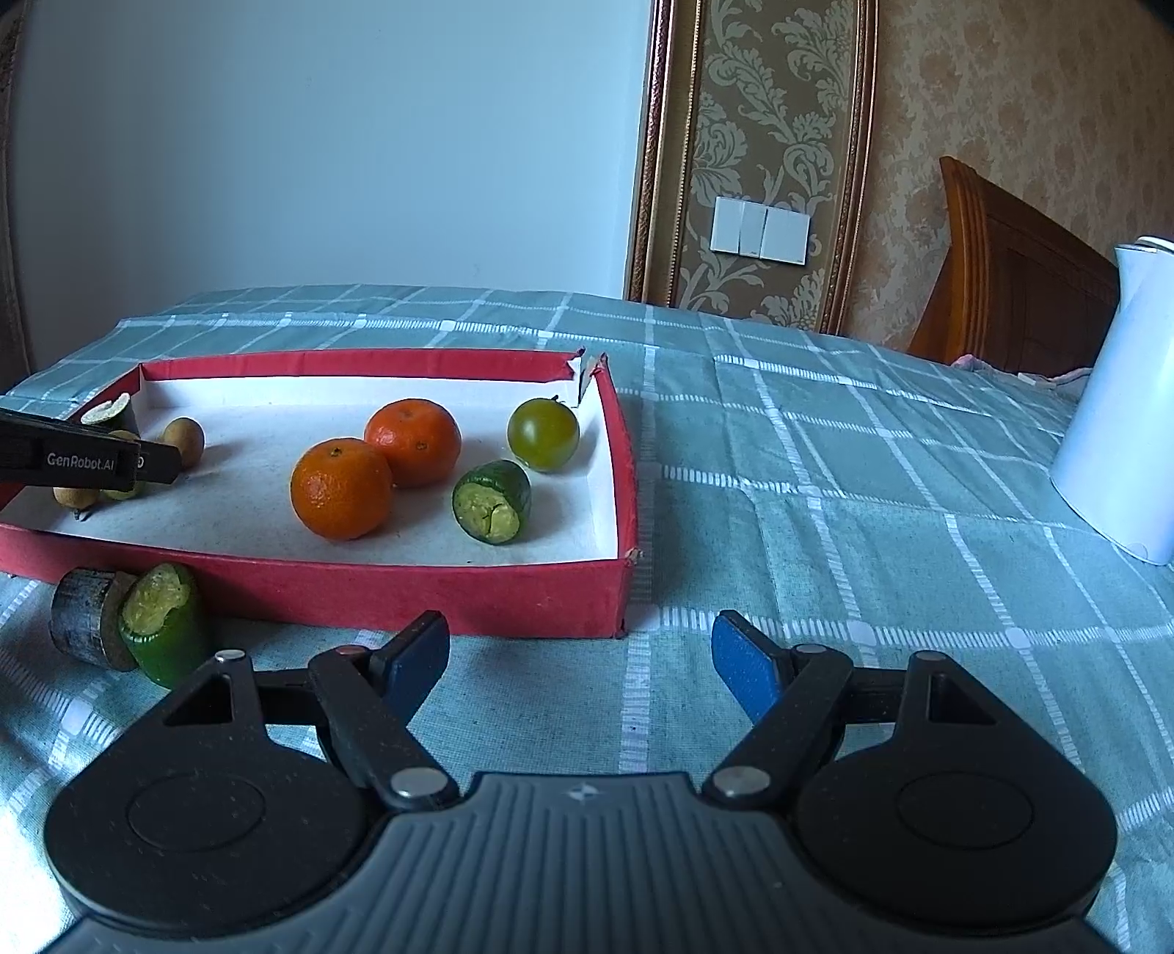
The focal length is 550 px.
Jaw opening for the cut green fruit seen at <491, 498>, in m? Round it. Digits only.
0.03

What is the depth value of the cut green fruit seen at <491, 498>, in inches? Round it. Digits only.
8

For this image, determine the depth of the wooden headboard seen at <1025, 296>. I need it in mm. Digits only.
840

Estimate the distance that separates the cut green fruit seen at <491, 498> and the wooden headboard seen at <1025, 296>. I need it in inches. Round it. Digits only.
49

